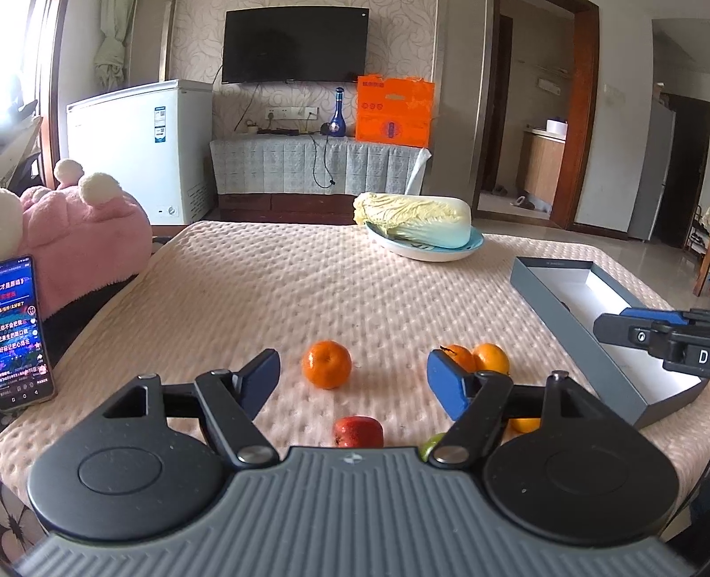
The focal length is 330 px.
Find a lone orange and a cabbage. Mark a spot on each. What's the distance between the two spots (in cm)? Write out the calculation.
Lone orange: pixel (326, 364), depth: about 25.5 cm
Cabbage: pixel (415, 219), depth: about 51.3 cm
Difference across the image: about 20.1 cm
Depth difference = 51.3 - 25.5 = 25.8 cm
Distance = sqrt(difference across the image^2 + depth difference^2) = sqrt(20.1^2 + 25.8^2) = 32.7 cm
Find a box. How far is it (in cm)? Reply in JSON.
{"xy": [573, 329], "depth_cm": 30.6}
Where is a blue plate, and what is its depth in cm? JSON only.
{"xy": [476, 242], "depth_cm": 53.4}
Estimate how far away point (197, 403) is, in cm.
8.6
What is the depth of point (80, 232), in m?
0.290
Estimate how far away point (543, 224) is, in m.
2.498
